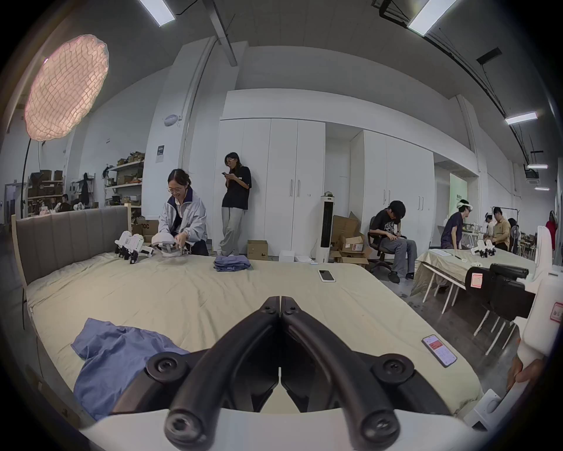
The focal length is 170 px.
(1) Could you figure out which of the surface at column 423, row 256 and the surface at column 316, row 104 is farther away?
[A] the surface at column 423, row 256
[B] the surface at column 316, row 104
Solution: [B]
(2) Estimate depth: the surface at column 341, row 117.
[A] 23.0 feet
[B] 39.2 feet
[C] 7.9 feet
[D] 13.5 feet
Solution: [C]
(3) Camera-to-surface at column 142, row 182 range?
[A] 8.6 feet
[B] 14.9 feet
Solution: [A]
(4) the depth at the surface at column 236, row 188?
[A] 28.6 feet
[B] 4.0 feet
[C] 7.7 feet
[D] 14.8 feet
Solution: [C]
